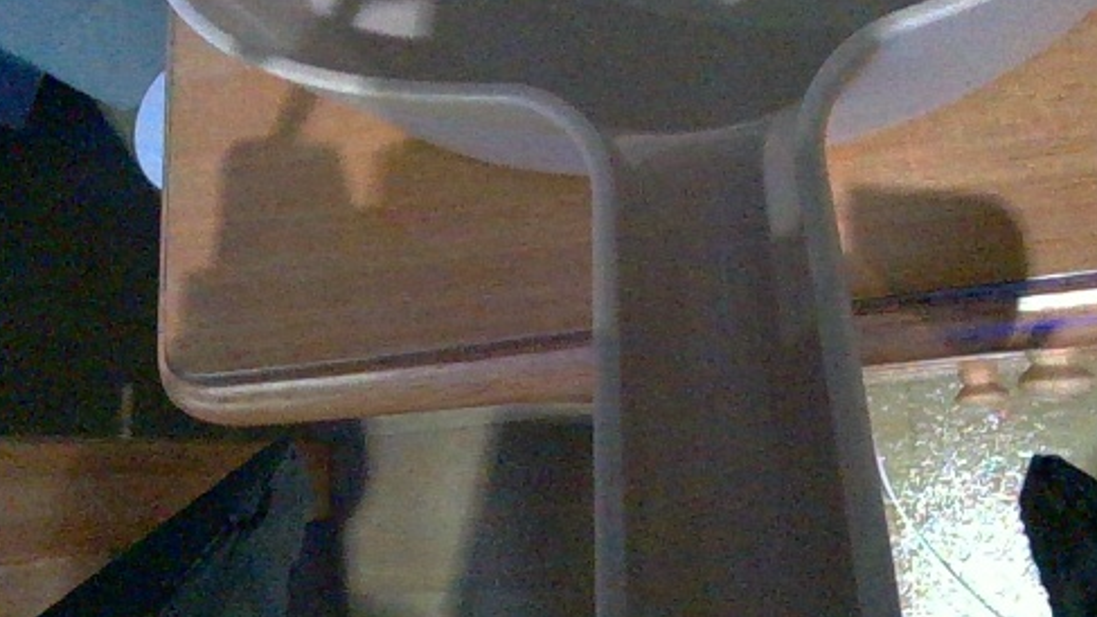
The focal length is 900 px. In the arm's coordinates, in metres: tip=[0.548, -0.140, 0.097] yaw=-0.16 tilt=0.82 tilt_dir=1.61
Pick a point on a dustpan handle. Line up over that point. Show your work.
Dustpan handle: at (708, 485)
Going straight down, the gripper lands at: (661, 480)
Offset right in the picture ≈ 0.005 m
Offset up in the picture ≈ 0.000 m
Picture right, in the arm's axes = (cos(yaw), sin(yaw)) = (cos(-0.16), sin(-0.16)) = (0.987, -0.159)
Picture up, in the arm's axes = (-sin(yaw), cos(yaw)) = (0.159, 0.987)
Move = offset right · picture right + offset up · picture up = 0.005 · (0.987, -0.159) + 0.000 · (0.159, 0.987) = (0.005, -0.001) m
New position = tip + move = (0.548, -0.140) + (0.005, -0.001) = (0.553, -0.141) m
Length of the move = √(0.005² + (-0.001)²) = 0.005 m
Lined up before moving (within 0.02 m)? 0.005 < 0.02, so yes
